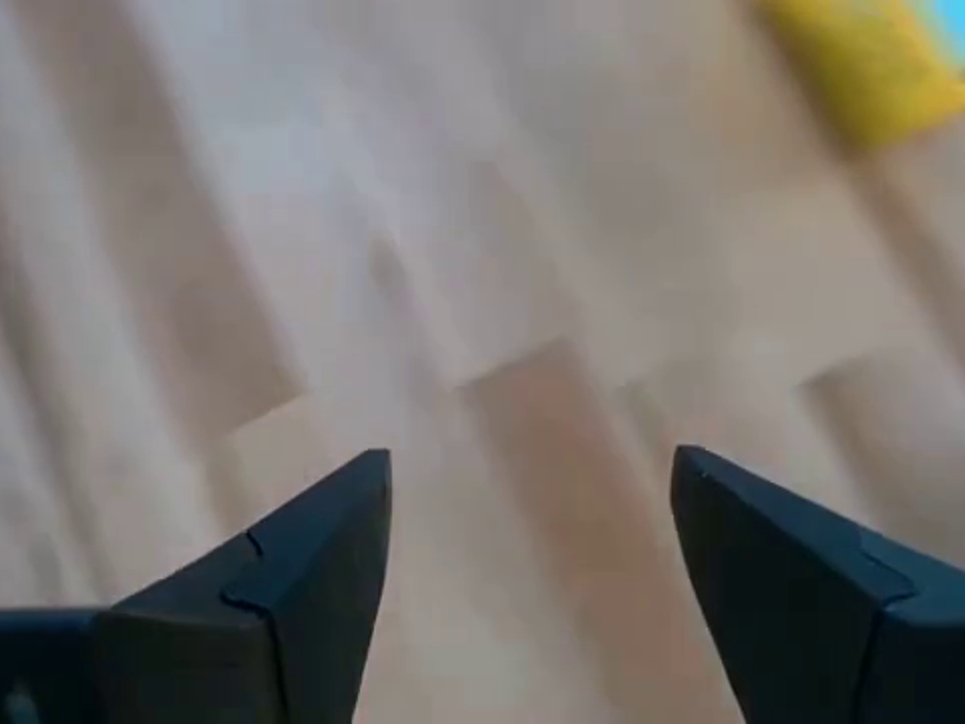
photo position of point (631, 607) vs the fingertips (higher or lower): lower
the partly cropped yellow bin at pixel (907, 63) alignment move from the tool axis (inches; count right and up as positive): (3.9, 2.8)
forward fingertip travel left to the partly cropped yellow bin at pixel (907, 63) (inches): 3.4
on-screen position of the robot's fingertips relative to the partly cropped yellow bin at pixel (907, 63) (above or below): below
